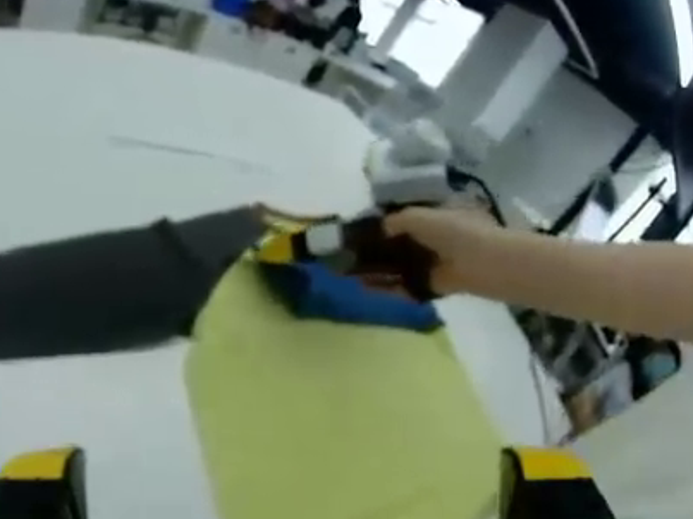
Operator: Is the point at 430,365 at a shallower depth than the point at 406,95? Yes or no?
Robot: Yes.
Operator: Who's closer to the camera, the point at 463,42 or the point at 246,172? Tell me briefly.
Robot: Pretty sure it's the point at 246,172.
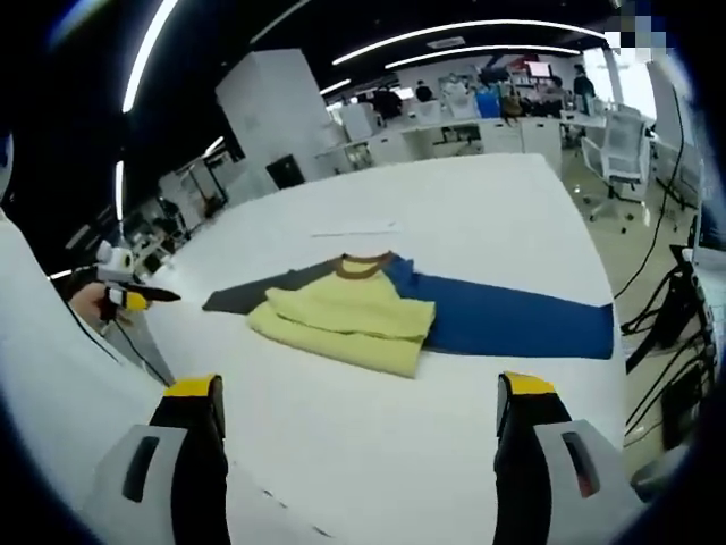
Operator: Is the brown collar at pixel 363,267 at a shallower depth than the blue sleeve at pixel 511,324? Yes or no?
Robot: No.
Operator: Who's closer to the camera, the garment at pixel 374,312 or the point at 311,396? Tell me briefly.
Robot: Pretty sure it's the point at 311,396.
